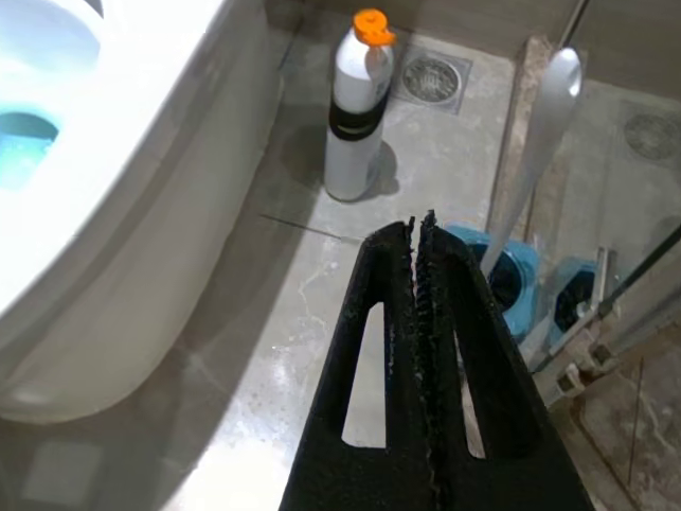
### In terms of depth, which comes first from the camera: the spot at (83, 433) or the round floor drain @ (431, 78)? Reply in plain English.
The spot at (83, 433) is the nearer one.

### Identify the one closer to the camera: the spot at (159, 413) or the spot at (638, 28). Reply in plain English.
Closer: the spot at (159, 413)

### how far is it the round floor drain @ (431, 78) to the spot at (668, 195)
Reply in plain English.
I'd say 35.8 centimeters.

### Find the distance between the spot at (530, 223) and the camera. Reply in plain English.
About 85.0 centimeters.

### which of the spot at (437, 151) and the spot at (198, 260) does the camera see from farther away
Reply in plain English.
It would be the spot at (437, 151).

### What's the z-distance of the spot at (668, 195) from the camera? Reply in plain English.
89.3 centimeters, roughly.

